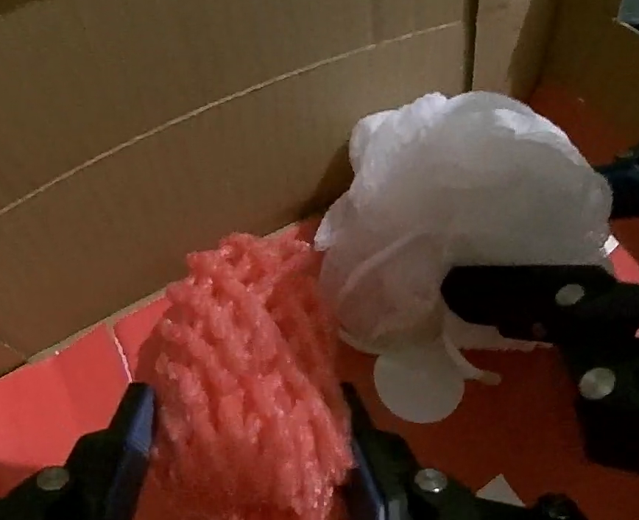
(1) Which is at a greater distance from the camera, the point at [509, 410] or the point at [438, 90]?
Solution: That would be the point at [438, 90].
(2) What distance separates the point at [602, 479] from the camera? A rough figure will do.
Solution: It's 0.12 meters away.
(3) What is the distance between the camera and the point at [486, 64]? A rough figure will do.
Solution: 0.18 meters, roughly.
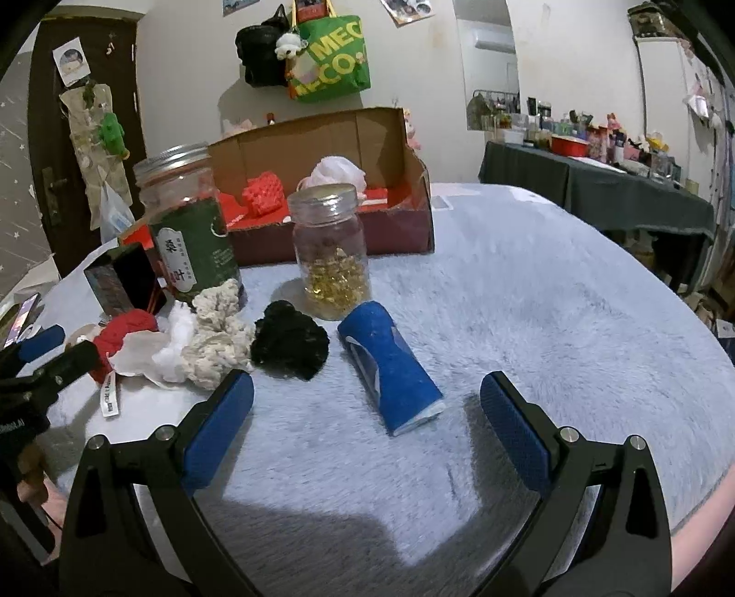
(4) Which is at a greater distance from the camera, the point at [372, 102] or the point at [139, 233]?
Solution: That would be the point at [372, 102].
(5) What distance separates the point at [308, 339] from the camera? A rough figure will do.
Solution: It's 0.13 meters away.
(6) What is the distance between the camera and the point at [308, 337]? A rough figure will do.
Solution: 0.14 meters, roughly.
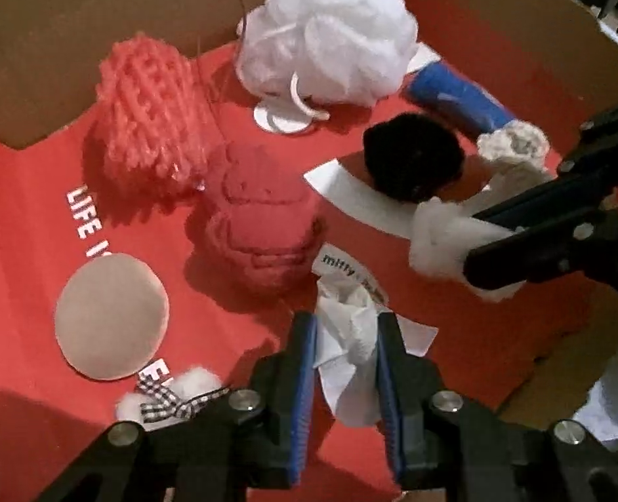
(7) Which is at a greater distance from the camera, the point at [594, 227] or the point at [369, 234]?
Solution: That would be the point at [369, 234].
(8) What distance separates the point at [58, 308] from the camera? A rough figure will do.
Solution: It's 0.15 meters away.
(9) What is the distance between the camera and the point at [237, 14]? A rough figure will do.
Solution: 0.22 meters, roughly.
